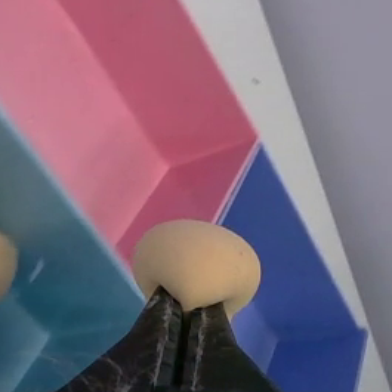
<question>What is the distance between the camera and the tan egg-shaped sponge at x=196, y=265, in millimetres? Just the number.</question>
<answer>136</answer>
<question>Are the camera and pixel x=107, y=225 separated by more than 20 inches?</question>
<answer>No.</answer>
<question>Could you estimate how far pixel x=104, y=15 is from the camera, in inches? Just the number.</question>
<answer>13.2</answer>
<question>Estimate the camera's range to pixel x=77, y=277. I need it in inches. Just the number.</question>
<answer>9.4</answer>
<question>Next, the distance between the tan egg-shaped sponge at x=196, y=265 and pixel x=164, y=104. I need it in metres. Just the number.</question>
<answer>0.232</answer>
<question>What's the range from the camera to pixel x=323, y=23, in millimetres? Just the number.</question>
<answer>598</answer>
